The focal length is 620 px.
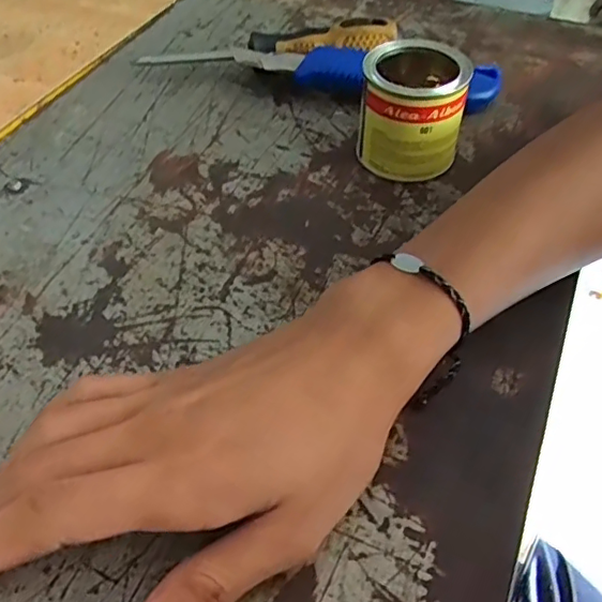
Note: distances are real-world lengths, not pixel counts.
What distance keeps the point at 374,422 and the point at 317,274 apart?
10.4 centimetres

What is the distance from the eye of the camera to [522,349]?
269 mm

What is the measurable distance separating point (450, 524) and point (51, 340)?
0.626 feet

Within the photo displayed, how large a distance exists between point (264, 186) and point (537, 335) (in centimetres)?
17.0

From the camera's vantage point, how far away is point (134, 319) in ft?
0.97

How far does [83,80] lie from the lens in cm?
43.1

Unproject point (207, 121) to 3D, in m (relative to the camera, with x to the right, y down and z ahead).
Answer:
(-0.060, -0.116, 0.402)

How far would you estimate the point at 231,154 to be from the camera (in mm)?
377

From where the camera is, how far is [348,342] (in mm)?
232

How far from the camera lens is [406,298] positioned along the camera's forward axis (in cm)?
24.5

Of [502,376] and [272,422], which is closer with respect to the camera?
[272,422]

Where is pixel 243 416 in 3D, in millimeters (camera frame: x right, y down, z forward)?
(-19, 39, 209)

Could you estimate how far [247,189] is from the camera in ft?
1.17

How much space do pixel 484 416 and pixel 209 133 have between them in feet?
0.80

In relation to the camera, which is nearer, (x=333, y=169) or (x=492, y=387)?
(x=492, y=387)

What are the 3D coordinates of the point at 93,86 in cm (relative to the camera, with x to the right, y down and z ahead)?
(-14.3, -14.8, 42.9)

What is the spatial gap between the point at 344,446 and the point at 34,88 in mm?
346

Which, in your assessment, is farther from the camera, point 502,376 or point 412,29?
point 412,29

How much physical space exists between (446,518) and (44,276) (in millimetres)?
222

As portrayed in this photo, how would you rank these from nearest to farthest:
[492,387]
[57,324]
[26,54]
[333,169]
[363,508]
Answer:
1. [363,508]
2. [492,387]
3. [57,324]
4. [333,169]
5. [26,54]

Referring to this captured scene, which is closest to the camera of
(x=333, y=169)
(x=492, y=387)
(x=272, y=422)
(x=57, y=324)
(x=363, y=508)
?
(x=272, y=422)

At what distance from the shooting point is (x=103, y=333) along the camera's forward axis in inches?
11.42

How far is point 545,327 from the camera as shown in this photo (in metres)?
0.28
